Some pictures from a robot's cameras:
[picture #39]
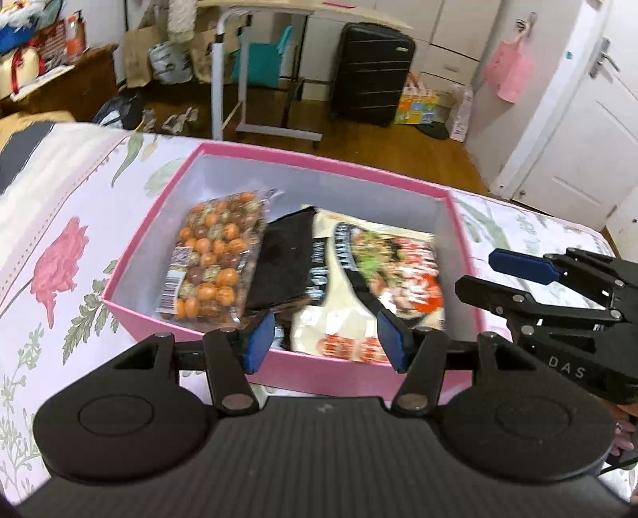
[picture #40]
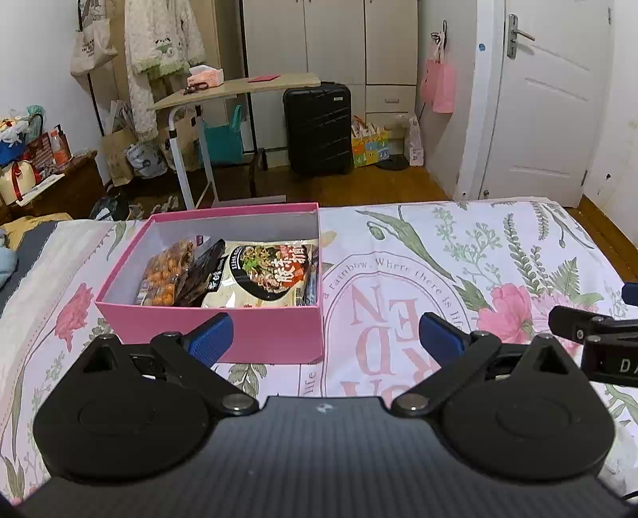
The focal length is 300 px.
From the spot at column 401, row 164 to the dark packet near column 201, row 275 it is 1682 millimeters.
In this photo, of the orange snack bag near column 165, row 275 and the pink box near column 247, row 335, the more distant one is the orange snack bag.
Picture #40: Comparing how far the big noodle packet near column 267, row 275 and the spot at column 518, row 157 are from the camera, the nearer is the big noodle packet near column 267, row 275.
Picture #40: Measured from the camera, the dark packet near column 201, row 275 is 363 millimeters away.
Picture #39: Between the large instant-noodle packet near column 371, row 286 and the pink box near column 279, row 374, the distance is 102 millimeters.
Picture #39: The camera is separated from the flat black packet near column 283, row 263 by 249 millimeters.
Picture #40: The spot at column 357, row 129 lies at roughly 1736 millimeters from the camera.
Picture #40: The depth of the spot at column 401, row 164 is 1804 millimeters.
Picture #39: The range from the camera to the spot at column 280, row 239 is 272 millimeters.
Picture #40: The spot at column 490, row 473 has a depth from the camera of 34 millimeters.
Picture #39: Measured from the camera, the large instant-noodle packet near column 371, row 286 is 242 millimeters away.
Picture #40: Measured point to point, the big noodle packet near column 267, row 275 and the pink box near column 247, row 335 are 84 millimeters apart.
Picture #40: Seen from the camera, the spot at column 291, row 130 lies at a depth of 1524 millimeters.
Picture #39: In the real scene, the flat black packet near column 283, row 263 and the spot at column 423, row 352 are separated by 179 millimeters, point to point.
